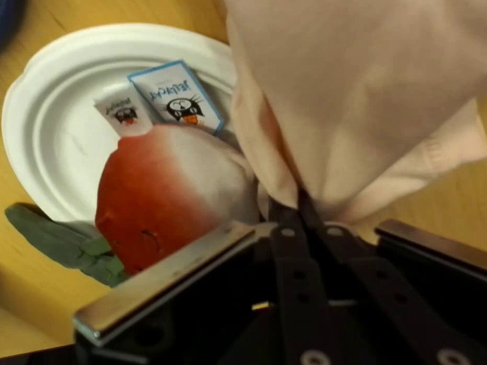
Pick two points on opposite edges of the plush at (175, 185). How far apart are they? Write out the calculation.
Physical size ≈ 6.9 cm
Edges: (95, 219), (243, 158)
Apparent size = sqrt((243 - 95)^2 + (219 - 158)^2) = 160 px
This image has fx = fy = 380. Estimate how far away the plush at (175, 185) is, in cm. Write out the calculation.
Depth = focal length * physical size / apparent size = 380 * 6.9 / 160 = 16.4 cm
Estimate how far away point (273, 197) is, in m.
0.15
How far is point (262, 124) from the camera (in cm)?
15.0
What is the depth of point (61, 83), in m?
0.18
